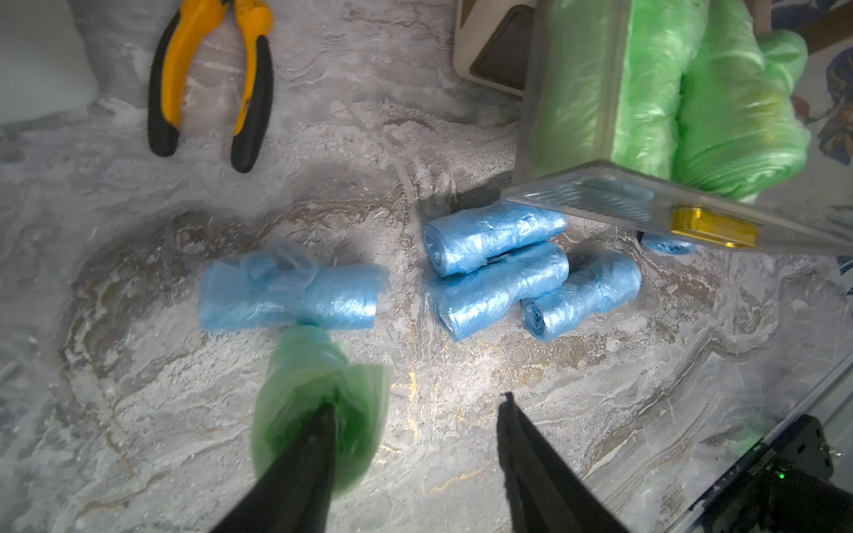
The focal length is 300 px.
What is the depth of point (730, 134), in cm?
12.6
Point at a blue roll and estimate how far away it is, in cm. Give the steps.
Location: (472, 236)
Edge pixels: (487, 206), (503, 252)
Apparent size = √((503 − 487)² + (252 − 206)²) = 49 px
Actual size ≈ 3.3 cm
Depth = focal length × actual size ÷ apparent size = 300 × 3.3 ÷ 49 = 20.2 cm
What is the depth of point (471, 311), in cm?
19.8
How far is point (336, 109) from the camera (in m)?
0.22
